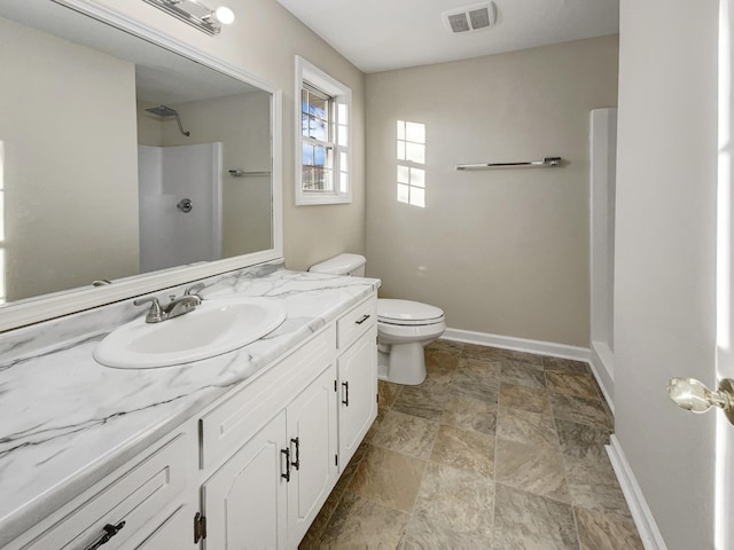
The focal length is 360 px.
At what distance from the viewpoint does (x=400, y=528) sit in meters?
1.32

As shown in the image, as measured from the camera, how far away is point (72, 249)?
3.51ft

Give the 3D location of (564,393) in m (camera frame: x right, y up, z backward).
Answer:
(1.22, -0.73, -2.23)

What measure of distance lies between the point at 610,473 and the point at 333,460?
1211 mm

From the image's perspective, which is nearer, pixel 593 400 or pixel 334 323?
pixel 334 323

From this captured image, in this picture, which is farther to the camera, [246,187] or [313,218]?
[313,218]

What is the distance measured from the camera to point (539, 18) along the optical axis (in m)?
2.19

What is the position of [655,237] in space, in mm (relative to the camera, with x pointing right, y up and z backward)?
(939, 121, -1178)

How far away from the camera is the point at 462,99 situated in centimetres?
279

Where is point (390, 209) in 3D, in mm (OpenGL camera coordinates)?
(203, 570, -3125)

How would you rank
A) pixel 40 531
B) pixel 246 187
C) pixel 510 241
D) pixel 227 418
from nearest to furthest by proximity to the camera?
1. pixel 40 531
2. pixel 227 418
3. pixel 246 187
4. pixel 510 241

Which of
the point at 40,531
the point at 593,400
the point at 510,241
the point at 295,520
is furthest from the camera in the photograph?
the point at 510,241

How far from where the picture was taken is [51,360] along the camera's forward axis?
89 centimetres

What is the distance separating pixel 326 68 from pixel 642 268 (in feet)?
7.24

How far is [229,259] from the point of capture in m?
1.66

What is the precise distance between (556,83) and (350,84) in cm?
149

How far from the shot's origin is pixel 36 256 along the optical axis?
38.9 inches

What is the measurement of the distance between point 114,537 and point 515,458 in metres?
1.61

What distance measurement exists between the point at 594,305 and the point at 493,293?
0.69 m

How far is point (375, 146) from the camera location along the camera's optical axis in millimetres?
3105

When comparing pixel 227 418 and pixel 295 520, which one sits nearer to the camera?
pixel 227 418

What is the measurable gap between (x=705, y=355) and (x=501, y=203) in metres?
2.05

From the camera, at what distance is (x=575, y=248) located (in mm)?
2607
